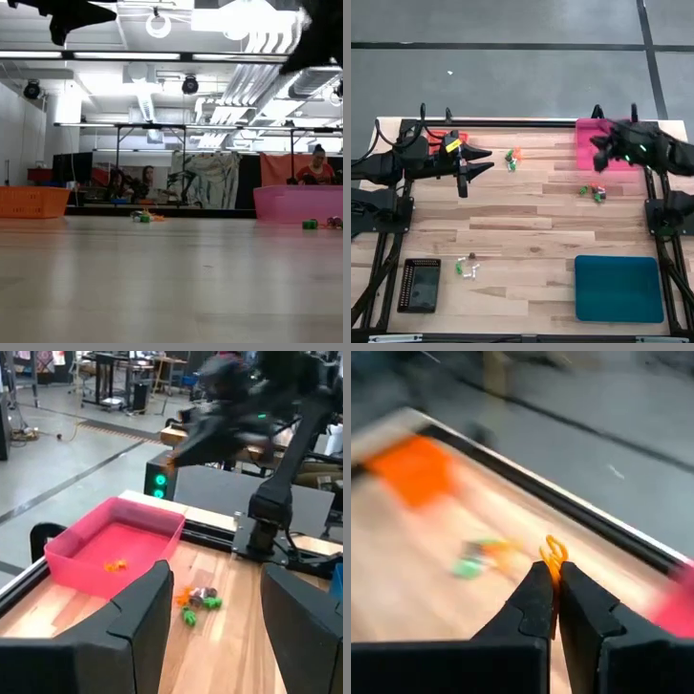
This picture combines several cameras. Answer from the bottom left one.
Has the pink tray at (114, 542) got more than 13 inches of space between it and the camera?
[1] Yes
[2] No
Answer:
[1] Yes
How much distance separates the camera from the spot at pixel (210, 592)?
[1] 45.6 inches
[2] 95.0 inches
[3] 10.5 inches
[4] 21.9 inches
Answer:
[4] 21.9 inches
What's the range from the camera to the spot at pixel (313, 442)?
[1] 24.3 inches
[2] 14.0 inches
Answer:
[1] 24.3 inches
Work out how far the spot at pixel (236, 426) is from the camera's viewpoint.
[1] 14.3 inches
[2] 6.6 inches
[3] 3.0 inches
Answer:
[1] 14.3 inches
Which has more distance from the camera: the spot at pixel (82, 417) or the spot at pixel (234, 438)?
[1] the spot at pixel (234, 438)
[2] the spot at pixel (82, 417)
Answer:
[2] the spot at pixel (82, 417)
